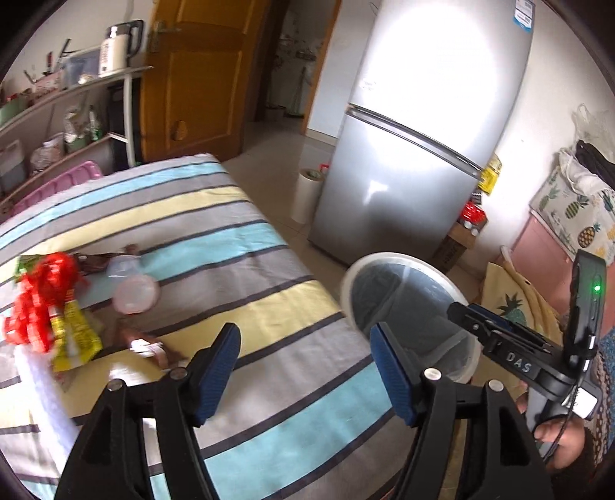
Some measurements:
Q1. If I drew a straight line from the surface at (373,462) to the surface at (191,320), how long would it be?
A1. roughly 188 mm

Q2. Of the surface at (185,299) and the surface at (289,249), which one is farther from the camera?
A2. the surface at (289,249)

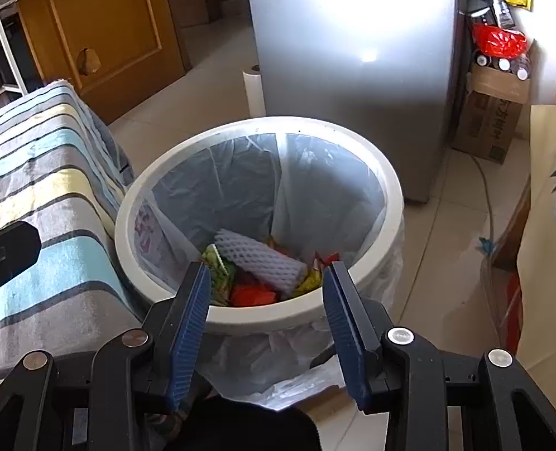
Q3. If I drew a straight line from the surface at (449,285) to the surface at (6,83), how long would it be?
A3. roughly 1738 mm

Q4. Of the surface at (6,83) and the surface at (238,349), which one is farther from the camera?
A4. the surface at (6,83)

